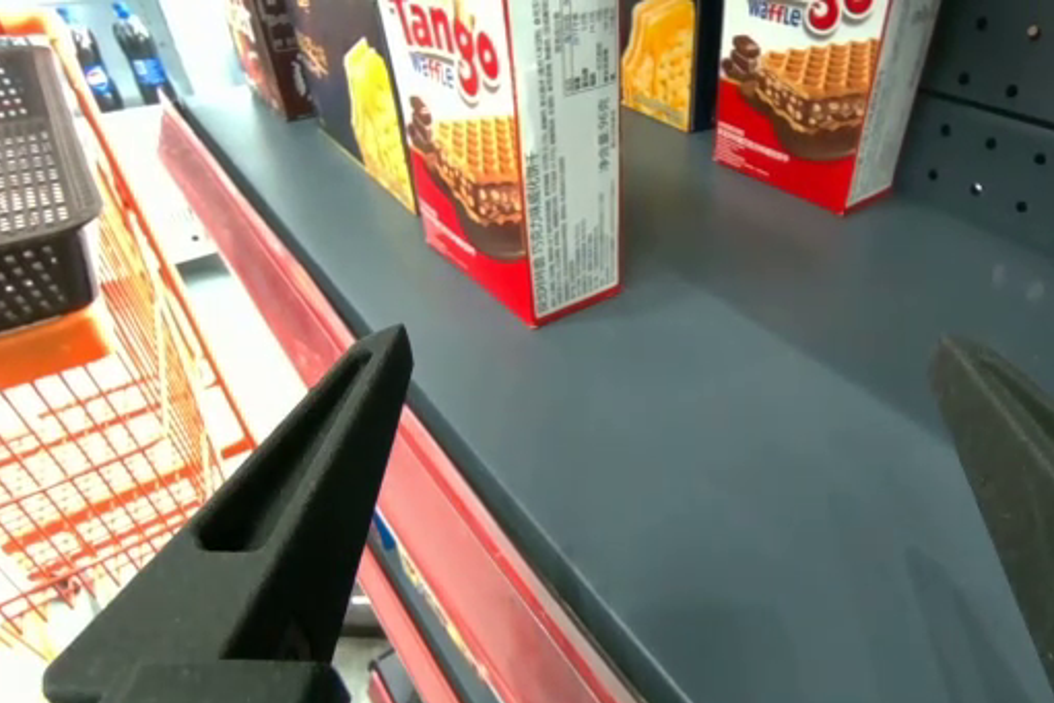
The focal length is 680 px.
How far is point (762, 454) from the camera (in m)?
0.23
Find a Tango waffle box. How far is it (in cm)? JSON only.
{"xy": [824, 58], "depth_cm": 32.3}
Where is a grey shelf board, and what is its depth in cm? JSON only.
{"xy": [696, 440], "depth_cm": 23.0}
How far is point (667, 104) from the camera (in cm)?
44.3
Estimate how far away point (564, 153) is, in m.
0.24
